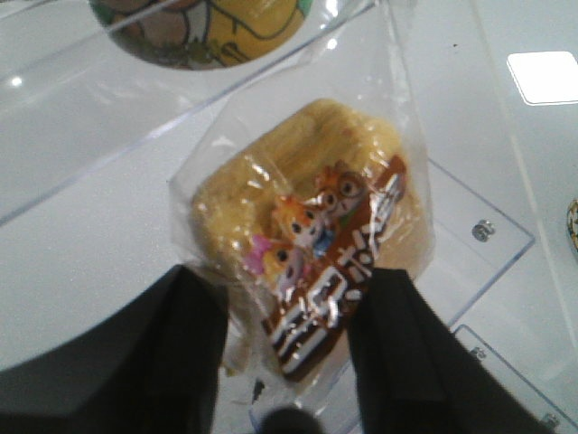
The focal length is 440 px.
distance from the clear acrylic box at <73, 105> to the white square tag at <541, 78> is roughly 41 centimeters
